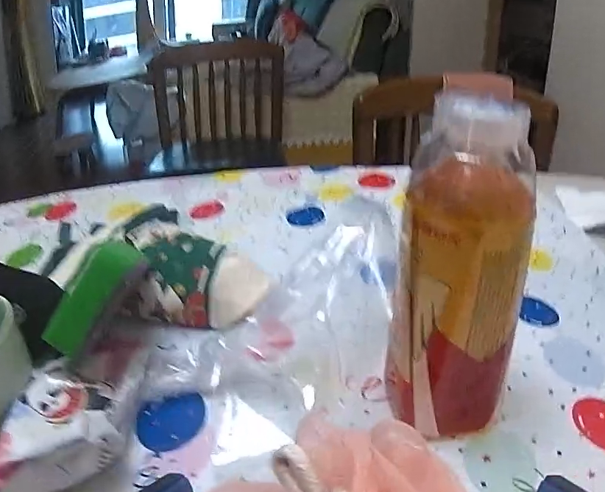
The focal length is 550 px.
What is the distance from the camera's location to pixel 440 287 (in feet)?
0.843

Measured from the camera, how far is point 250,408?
1.057 ft

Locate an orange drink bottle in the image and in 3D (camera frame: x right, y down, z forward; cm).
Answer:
(468, 285), at (7.8, 1.7, 25.0)

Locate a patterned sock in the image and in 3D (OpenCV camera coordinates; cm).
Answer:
[188, 278], at (-8.1, 2.1, 38.8)

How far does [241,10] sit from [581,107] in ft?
13.994

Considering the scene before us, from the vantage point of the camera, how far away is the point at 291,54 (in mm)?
1920

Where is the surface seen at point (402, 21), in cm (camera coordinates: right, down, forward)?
(35.8, -88.2, 198.6)

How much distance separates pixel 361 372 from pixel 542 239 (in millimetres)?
273

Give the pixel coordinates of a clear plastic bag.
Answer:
(321, 307)

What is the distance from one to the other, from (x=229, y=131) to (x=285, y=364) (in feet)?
5.313

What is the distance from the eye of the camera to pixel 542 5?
424.6 cm

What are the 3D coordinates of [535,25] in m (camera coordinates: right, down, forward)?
(1.923, -2.010, 4.225)

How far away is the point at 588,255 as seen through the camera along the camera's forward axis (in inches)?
18.87

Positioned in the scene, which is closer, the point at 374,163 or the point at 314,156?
the point at 374,163

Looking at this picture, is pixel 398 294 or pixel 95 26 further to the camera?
pixel 95 26

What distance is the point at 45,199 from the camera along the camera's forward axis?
642 mm

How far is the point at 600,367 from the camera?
341 millimetres

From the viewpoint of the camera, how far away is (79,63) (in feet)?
12.032

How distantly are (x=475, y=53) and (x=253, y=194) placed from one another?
1716 mm

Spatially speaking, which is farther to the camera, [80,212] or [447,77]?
[447,77]
